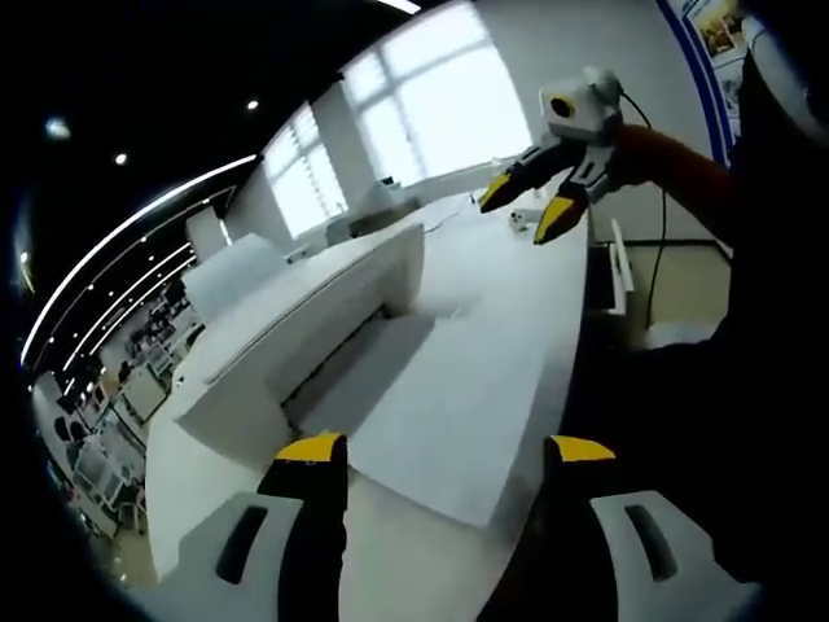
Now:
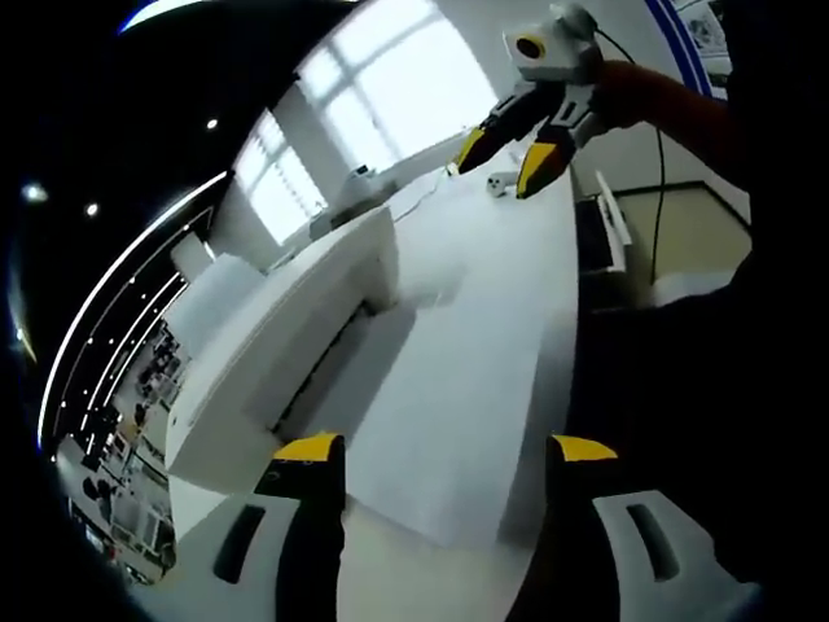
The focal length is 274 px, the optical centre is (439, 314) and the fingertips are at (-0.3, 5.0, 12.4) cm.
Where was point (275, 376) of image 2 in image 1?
[287, 365]
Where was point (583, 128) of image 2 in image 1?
[598, 188]
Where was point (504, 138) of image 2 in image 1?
[526, 185]
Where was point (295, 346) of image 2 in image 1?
[312, 339]
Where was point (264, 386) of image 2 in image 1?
[275, 372]
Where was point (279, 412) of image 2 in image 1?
[288, 392]
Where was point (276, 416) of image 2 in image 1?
[286, 395]
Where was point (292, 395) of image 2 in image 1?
[302, 379]
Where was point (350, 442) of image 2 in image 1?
[355, 433]
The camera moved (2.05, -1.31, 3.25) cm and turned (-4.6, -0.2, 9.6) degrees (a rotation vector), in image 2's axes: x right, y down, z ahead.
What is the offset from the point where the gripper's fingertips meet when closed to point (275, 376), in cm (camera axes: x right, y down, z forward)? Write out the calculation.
Same point in image 1: (287, 365)
Lens distortion: too large to triangulate
Depth ~ 26.7 cm
Right of the camera ~ -18.8 cm
Down from the camera ~ 7.2 cm
From the fingertips = (right, down, depth) - fingertips = (-18.8, 7.2, 26.7) - (-0.3, 5.0, 12.4) = (-18.5, 2.2, 14.3) cm
Between the fingers? no
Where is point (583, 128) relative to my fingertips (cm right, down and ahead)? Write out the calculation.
Same point in image 1: (598, 188)
Lens distortion: too large to triangulate
Depth ~ 14.5 cm
Right of the camera ~ 10.6 cm
Down from the camera ~ -13.6 cm
From the fingertips = (right, down, depth) - fingertips = (10.6, -13.6, 14.5) - (-0.3, 5.0, 12.4) = (10.9, -18.6, 2.1) cm
Between the fingers? no
